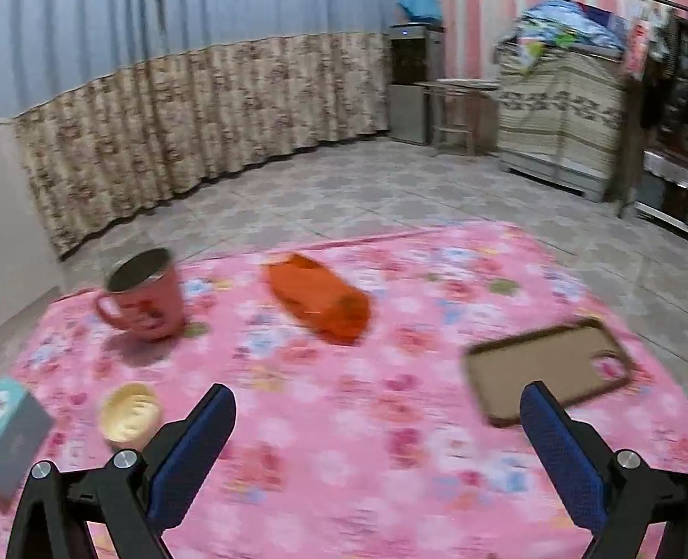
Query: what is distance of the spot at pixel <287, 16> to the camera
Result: 192.2 cm.
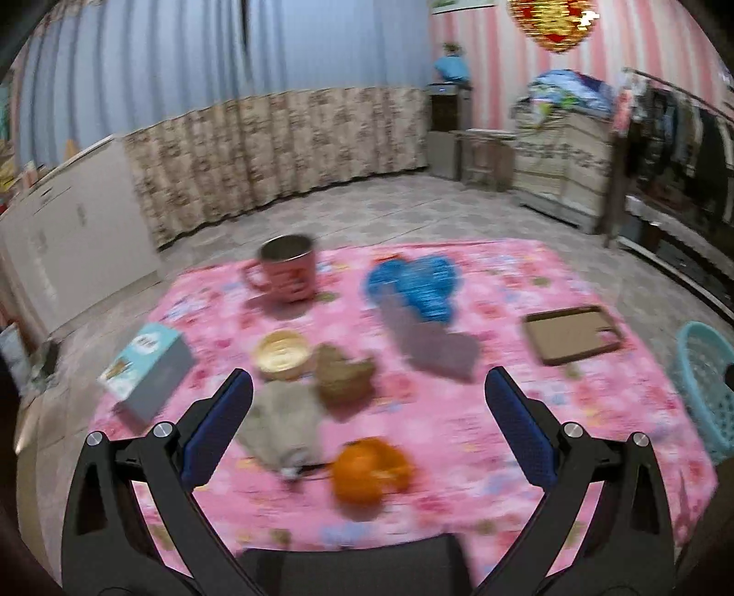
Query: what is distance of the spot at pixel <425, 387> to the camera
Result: 24.6 cm.
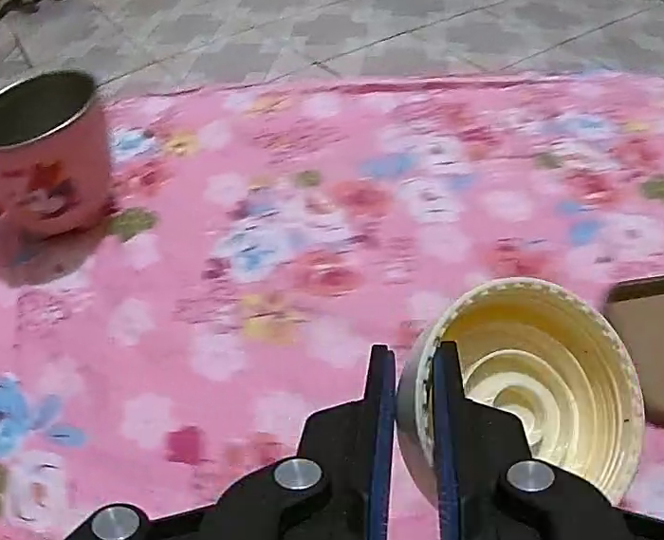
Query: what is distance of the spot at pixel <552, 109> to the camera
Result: 36.4 cm.
